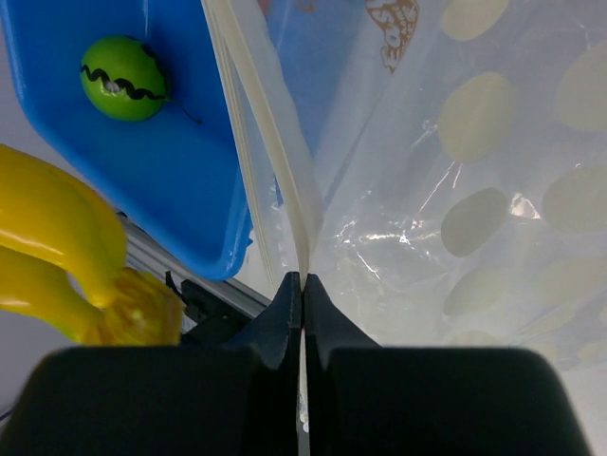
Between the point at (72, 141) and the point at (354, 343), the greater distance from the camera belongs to the point at (72, 141).
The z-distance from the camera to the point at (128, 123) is 39.3 centimeters.
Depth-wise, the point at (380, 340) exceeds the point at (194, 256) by 4.7 centimeters.
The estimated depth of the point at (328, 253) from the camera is 32.4 centimeters.
